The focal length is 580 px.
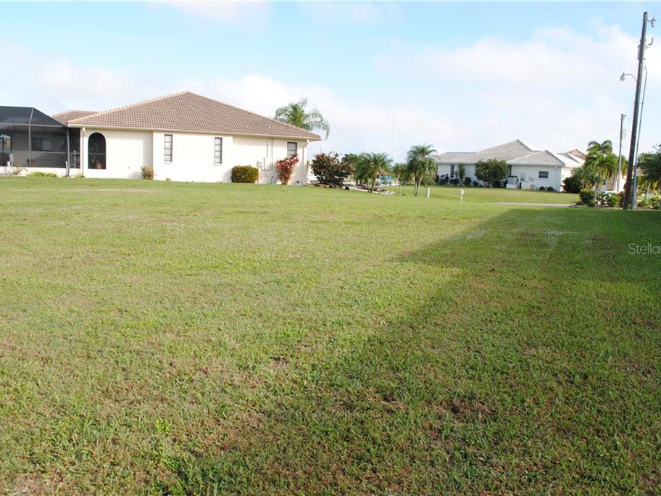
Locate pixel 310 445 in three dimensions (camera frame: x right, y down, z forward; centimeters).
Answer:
(-11, 111, 324)

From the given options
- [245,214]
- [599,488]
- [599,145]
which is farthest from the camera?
[599,145]

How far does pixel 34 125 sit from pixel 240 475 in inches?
1400

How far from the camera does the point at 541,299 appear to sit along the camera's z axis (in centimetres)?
615

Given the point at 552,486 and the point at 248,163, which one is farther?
the point at 248,163

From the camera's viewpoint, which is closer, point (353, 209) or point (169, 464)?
point (169, 464)

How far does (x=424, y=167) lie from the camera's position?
1474 inches

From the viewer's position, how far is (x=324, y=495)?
2.86 meters

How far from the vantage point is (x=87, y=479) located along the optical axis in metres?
2.94

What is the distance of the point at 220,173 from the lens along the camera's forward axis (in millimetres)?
36056

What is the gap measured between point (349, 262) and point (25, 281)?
13.6 ft

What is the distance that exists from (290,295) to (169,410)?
2758 millimetres

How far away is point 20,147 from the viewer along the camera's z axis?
34.3m

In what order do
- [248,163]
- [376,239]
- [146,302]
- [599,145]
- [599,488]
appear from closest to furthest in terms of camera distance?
[599,488] < [146,302] < [376,239] < [248,163] < [599,145]

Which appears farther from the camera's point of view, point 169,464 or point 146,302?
point 146,302

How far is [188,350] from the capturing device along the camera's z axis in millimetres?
4492

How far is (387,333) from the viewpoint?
5.01 m

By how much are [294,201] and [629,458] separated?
16959mm

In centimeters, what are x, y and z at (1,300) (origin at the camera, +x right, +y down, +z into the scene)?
(-333, 53, 579)

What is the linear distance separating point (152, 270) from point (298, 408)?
4.21 metres

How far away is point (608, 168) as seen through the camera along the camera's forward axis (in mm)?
55408

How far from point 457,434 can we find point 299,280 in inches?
150

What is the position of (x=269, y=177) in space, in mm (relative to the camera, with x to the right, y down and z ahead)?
(-3922, -4575, 37320)
